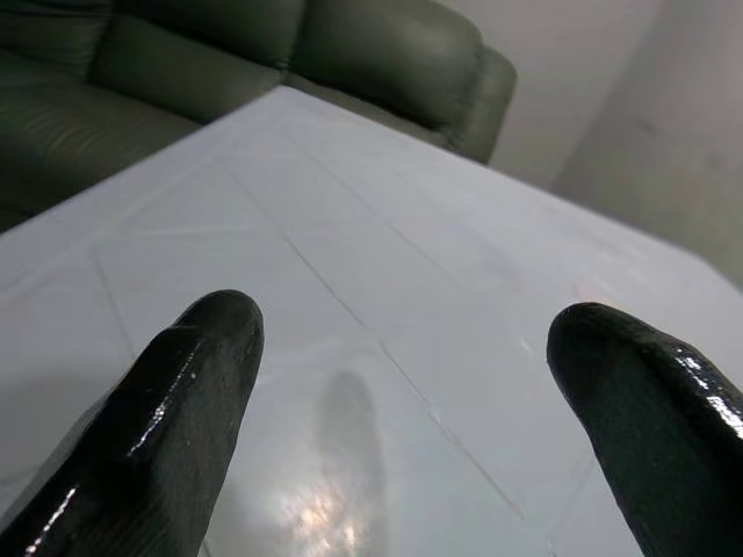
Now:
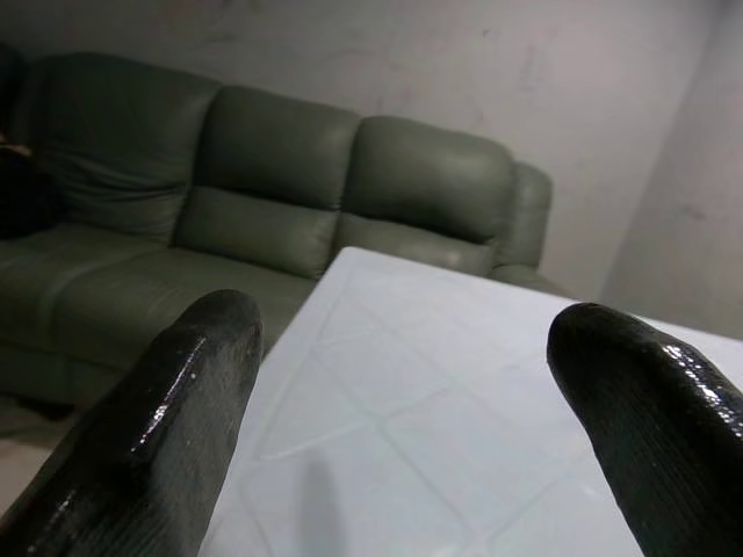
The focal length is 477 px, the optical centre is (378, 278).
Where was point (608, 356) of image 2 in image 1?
on the gripper
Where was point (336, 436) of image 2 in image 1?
[228, 229]
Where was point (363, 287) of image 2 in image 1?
[296, 122]
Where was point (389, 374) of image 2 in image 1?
[306, 193]
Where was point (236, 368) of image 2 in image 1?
on the gripper
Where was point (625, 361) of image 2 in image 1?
on the gripper
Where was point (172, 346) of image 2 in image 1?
on the gripper
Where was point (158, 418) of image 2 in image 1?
on the gripper
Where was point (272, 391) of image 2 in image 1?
[159, 179]
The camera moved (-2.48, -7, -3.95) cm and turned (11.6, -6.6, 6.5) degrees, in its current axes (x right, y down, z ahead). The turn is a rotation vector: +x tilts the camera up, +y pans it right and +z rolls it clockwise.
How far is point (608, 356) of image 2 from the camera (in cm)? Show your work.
Match in image 1: it moves with the camera, so can't triangulate
Estimated depth ≈ 8.0 cm
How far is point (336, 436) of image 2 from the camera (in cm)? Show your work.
Match in image 1: (228, 229)
Lens distortion: small
Without the rotation = (228, 229) rotated by (-11.6, 6.6, -6.5) degrees = (287, 340)
Parallax in y = 340 − 436 = -96 px
Pixels from centre = 340 − 278 = 62 px
Depth = (focal length × move down − pixels from centre × move ahead) ÷ parallax = (477 × (-7) − 62 × (-3.95)) ÷ (-96) = (-3339 − (-244.9)) ÷ (-96) = -3094.1 ÷ (-96) = 32.2 cm
